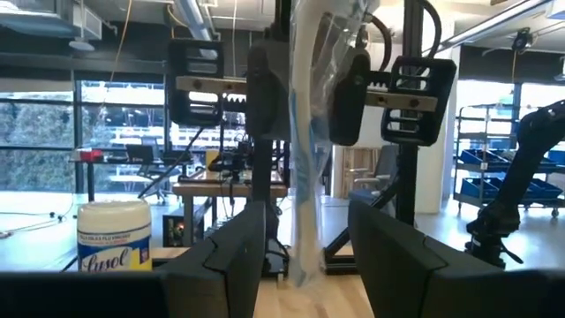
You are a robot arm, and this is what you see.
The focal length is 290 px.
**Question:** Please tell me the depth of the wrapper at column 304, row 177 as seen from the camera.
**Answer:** 0.4 feet.

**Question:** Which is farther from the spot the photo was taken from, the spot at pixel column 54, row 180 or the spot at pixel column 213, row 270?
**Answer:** The spot at pixel column 54, row 180.

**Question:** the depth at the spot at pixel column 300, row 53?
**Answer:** 0.3 feet.

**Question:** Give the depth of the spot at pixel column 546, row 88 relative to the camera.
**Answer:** 15.3 feet.

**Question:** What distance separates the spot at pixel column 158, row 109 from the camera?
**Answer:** 14.4 feet.

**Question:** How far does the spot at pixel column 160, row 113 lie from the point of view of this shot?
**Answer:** 14.4 feet.

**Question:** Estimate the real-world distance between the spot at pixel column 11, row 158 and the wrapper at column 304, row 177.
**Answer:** 19.4 feet.

